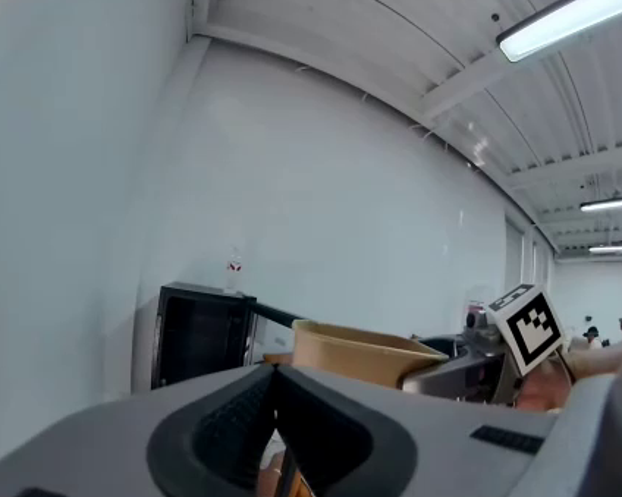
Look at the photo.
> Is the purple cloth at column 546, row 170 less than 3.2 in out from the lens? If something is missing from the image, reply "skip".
skip
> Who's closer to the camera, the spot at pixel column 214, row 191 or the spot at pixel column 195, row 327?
It looks like the spot at pixel column 195, row 327 is nearer.
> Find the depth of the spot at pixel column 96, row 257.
I'd estimate 26.2 in.
